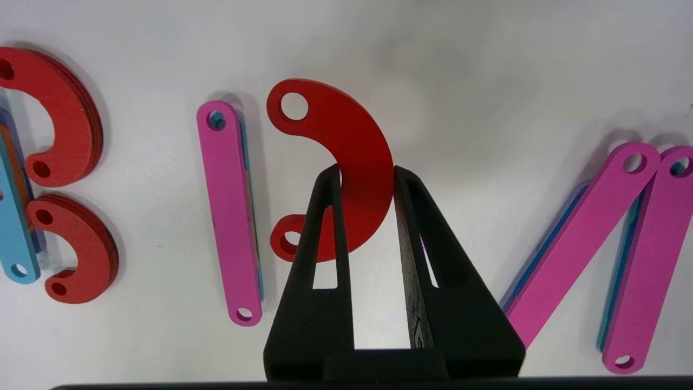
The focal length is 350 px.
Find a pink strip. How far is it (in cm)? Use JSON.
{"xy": [230, 210], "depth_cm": 18.0}
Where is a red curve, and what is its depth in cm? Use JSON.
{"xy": [346, 162], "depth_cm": 12.3}
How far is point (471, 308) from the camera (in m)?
0.074
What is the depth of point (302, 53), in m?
0.160
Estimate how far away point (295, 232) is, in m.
0.180
